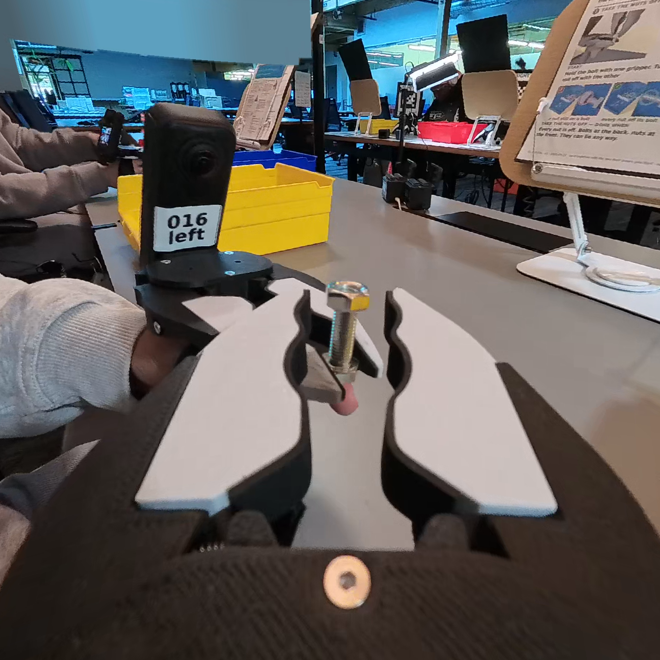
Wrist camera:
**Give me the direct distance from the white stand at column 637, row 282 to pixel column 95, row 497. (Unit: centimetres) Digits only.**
59.7

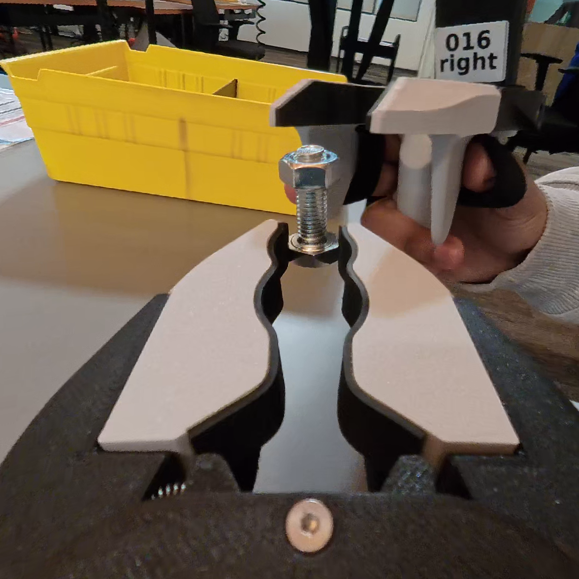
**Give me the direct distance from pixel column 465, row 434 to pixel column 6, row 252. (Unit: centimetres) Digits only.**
32.8

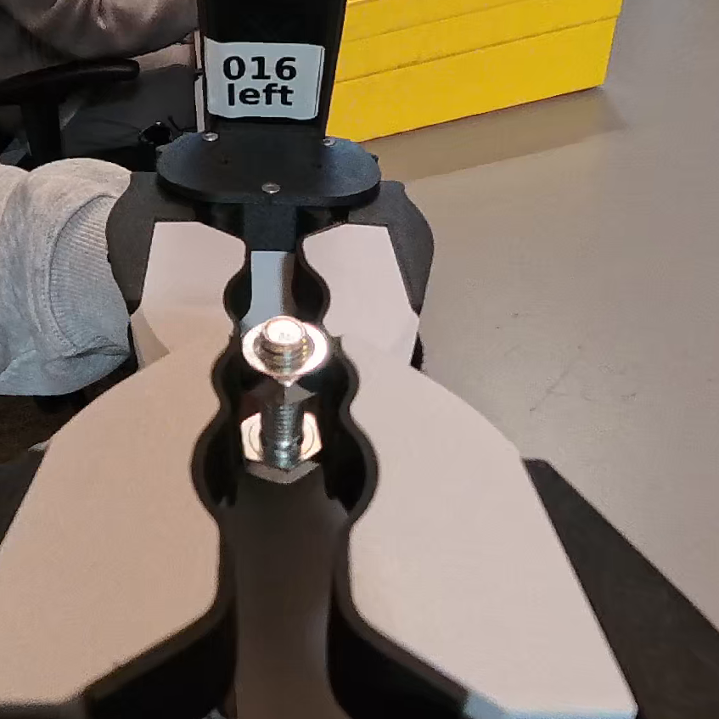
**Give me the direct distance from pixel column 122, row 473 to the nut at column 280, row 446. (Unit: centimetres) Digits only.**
5.6

